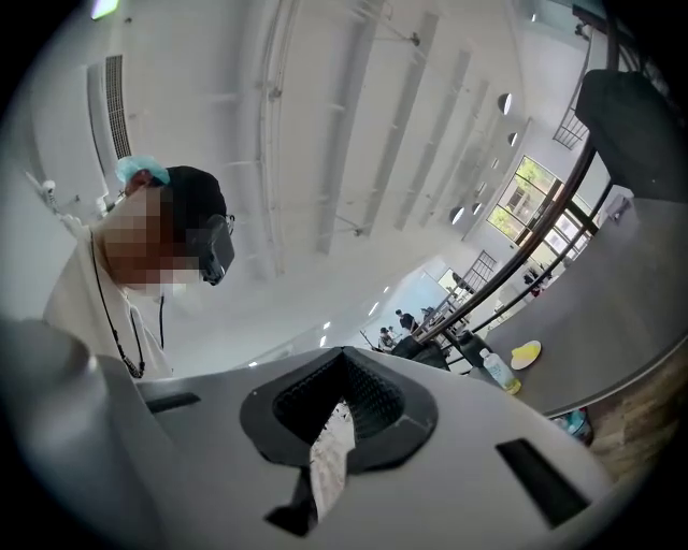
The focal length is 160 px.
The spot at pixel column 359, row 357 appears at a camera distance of 97 millimetres.
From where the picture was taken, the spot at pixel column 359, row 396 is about 89 millimetres away.
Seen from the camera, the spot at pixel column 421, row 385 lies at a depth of 64 millimetres.
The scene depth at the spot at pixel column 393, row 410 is 63 millimetres.
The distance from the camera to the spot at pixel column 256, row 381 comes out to 67 millimetres.
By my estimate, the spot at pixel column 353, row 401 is 94 millimetres from the camera.
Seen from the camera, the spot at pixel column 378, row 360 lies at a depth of 93 millimetres.
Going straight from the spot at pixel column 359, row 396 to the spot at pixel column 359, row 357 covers 27 millimetres.
